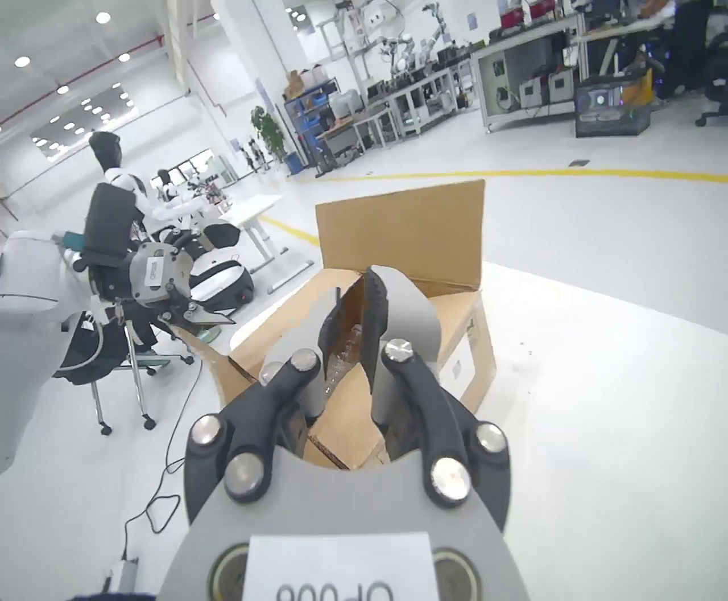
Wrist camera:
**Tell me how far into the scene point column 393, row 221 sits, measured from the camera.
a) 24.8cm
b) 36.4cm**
b)

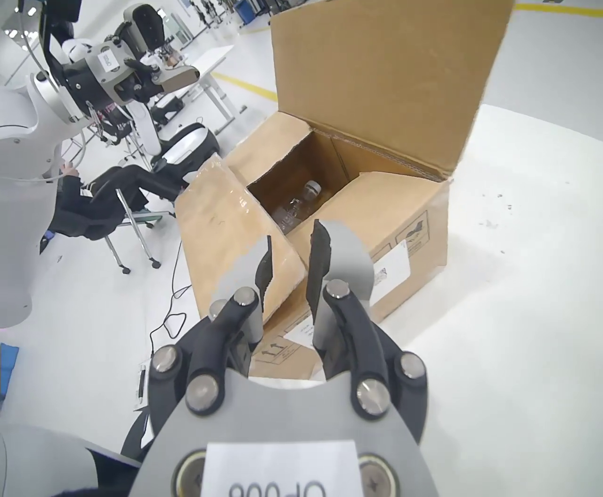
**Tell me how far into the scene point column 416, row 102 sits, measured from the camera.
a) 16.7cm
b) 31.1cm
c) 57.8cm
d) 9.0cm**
a)

